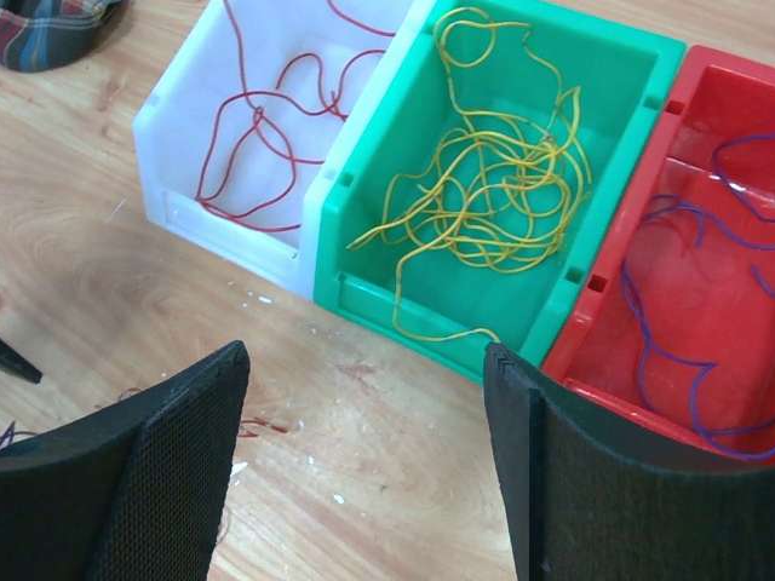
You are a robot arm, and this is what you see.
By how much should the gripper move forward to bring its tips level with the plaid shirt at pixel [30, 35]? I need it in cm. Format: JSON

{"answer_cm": 31.6}

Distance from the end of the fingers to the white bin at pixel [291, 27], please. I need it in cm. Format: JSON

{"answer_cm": 28.2}

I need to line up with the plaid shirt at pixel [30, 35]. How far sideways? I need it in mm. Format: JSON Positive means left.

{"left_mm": 266}

